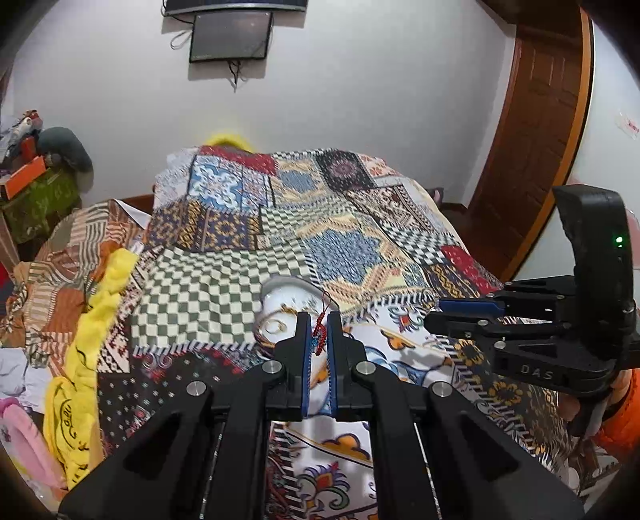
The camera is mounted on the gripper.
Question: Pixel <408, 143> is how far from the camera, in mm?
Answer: About 1546mm.

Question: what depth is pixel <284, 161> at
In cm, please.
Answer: Around 77.3cm.

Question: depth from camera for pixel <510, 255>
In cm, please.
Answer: It's about 153.1cm away.

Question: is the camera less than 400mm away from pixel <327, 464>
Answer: Yes.

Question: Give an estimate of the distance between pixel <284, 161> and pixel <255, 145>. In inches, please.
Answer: My estimate is 26.2in.

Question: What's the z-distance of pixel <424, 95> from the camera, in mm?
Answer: Maybe 1306mm.

